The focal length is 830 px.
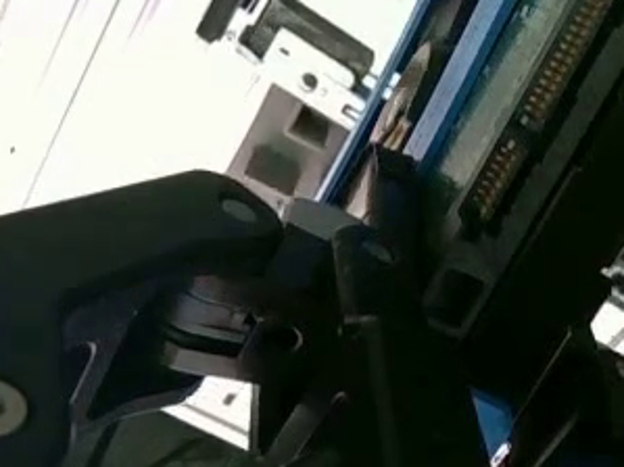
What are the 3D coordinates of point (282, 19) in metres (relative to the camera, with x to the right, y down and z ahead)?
(-0.013, -0.100, 0.401)

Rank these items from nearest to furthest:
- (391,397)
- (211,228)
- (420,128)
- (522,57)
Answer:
(391,397)
(211,228)
(522,57)
(420,128)

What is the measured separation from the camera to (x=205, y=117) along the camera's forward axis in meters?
0.614

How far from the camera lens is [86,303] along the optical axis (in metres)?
0.087

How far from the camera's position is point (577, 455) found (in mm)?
109

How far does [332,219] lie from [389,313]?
0.096ft

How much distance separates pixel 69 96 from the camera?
24.38 inches

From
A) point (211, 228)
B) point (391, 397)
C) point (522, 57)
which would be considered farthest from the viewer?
point (522, 57)

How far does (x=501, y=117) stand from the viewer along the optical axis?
0.123 meters

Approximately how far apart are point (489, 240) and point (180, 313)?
0.151ft

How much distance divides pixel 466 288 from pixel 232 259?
0.036 meters

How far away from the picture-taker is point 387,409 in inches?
3.23

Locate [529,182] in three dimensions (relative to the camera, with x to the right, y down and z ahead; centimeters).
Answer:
(3.2, -0.7, 11.9)

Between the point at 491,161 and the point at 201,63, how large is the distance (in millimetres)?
495

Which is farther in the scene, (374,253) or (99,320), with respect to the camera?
(374,253)

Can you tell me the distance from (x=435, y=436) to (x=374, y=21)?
0.346 metres

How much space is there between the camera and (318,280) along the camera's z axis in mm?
117

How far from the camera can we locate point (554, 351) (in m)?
0.123

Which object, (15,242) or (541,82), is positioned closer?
(15,242)

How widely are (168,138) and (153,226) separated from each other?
0.535m

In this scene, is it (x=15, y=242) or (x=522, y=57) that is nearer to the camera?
(x=15, y=242)

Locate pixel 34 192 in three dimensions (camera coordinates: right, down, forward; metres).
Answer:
(-0.210, -0.030, 0.663)

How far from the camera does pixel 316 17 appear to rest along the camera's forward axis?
40.8 cm
